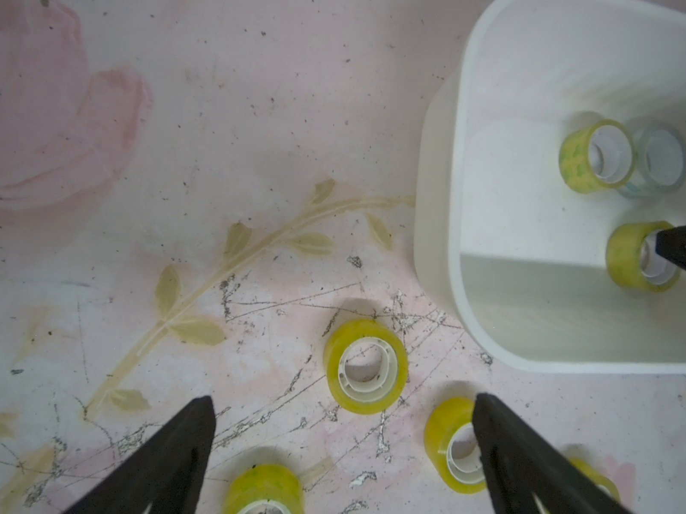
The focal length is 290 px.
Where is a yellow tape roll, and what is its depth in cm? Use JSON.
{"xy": [362, 397], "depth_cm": 16.8}
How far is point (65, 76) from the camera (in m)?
0.150
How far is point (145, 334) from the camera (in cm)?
15.9
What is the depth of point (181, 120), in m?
0.160
